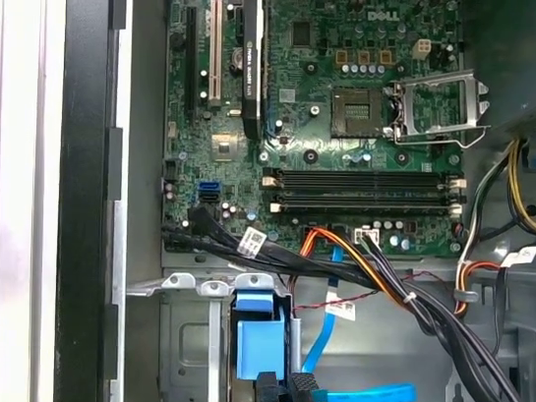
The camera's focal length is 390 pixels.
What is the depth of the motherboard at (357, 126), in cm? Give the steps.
True span ≈ 23.2 cm
Opposite edges: (167, 123), (462, 129)
Span in the image = √((462 - 167)² + (129 - 123)²) = 295 px
Distance = focal length × true span / span in the image = 390 × 23.2 / 295 = 30.7 cm
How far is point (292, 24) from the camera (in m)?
0.326
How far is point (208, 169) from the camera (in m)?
0.320
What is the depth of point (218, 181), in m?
0.318
